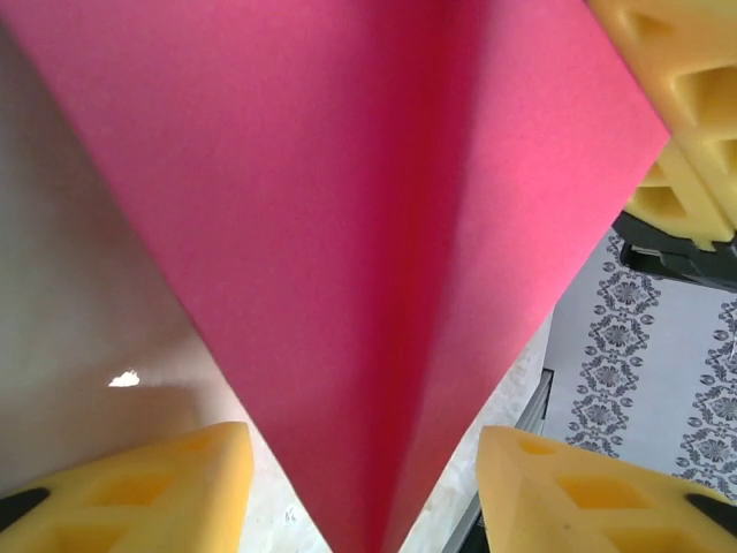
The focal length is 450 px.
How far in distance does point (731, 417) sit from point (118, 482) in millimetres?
711

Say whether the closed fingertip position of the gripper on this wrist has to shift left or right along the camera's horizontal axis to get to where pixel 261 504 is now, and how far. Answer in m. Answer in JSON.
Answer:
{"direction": "left", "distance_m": 0.027}

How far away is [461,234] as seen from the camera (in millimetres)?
61

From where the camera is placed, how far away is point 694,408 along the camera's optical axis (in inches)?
22.62

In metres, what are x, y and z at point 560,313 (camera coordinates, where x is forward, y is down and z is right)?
(0.631, 0.047, 0.278)

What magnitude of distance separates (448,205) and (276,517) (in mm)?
106

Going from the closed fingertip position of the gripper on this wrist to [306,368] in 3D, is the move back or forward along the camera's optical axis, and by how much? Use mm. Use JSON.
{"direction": "back", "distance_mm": 30}

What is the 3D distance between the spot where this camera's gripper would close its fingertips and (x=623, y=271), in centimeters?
59.7

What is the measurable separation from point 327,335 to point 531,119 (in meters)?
0.040

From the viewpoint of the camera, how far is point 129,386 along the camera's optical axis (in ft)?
0.258

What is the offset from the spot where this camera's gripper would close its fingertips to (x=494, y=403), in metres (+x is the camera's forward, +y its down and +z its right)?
(0.258, 0.062, 0.103)

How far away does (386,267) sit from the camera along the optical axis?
0.209ft

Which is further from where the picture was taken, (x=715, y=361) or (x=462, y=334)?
(x=715, y=361)

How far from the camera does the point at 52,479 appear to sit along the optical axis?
66 mm

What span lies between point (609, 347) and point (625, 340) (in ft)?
0.072

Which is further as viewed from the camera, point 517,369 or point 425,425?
point 517,369

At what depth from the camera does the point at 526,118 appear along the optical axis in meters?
0.060

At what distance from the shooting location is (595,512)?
0.059 meters

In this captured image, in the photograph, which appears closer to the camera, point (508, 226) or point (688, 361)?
point (508, 226)

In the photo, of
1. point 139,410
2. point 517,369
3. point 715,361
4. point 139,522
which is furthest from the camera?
point 715,361

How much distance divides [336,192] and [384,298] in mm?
16

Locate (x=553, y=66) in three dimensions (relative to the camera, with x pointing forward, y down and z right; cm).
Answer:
(5.9, -2.8, 2.5)

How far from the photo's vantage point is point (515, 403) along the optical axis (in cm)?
44.2

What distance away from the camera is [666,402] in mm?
589

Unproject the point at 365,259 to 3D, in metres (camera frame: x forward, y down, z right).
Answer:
(0.063, -0.003, 0.001)

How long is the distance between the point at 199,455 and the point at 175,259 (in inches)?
1.42

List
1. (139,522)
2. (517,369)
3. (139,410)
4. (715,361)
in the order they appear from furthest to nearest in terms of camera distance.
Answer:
(715,361) > (517,369) > (139,410) > (139,522)
